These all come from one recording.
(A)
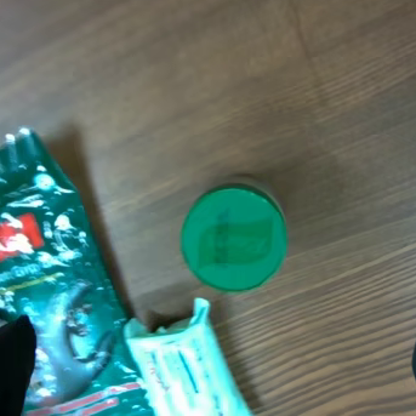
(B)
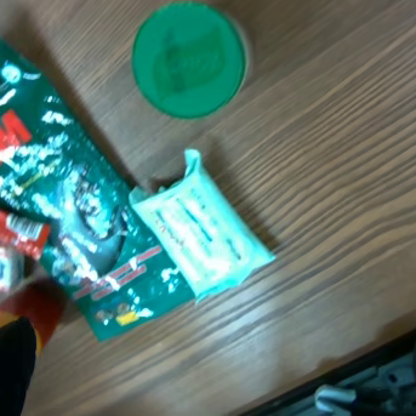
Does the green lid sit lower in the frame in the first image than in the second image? Yes
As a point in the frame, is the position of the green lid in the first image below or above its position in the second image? Below
